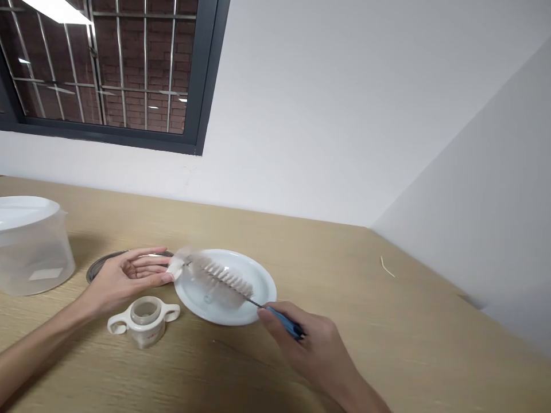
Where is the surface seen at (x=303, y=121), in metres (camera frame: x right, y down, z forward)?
(0.134, -0.600, 1.086)

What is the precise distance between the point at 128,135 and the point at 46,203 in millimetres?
599

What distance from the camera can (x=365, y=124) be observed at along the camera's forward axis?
1.092m

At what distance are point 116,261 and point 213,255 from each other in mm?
183

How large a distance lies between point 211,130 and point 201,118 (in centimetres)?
45.0

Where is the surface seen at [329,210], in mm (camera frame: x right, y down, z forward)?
(276, 27, 1217)

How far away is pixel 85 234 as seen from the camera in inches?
14.41

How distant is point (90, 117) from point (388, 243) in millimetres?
2410

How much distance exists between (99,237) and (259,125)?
3.609ft

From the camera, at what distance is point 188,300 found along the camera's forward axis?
27.2 centimetres

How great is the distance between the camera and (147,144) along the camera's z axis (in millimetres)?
615

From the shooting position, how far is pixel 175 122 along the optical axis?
1.278 metres

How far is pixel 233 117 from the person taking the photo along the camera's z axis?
104.1 centimetres

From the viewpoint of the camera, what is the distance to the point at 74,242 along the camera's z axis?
32.6cm

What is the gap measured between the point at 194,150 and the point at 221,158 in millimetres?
433

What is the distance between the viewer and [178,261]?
0.231 metres

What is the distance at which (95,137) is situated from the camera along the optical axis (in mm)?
540

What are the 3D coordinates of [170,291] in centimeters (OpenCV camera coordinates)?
(-20.5, 23.4, 31.7)
